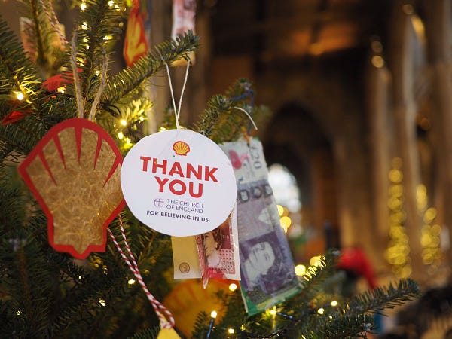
Tell me the actual length of the red shell logo shape at x=76, y=184. Tell me briefly. Somewhere around 94 mm.
real length of the banknote at x=259, y=232? Answer in a sentence. It's 144 mm long.
Which one's further back, the banknote at x=259, y=232 or the red shell logo shape at x=76, y=184? Tell me briefly. Farther: the banknote
For a 49 mm opening, is the cardboard tag at x=178, y=182 narrow enough? No.
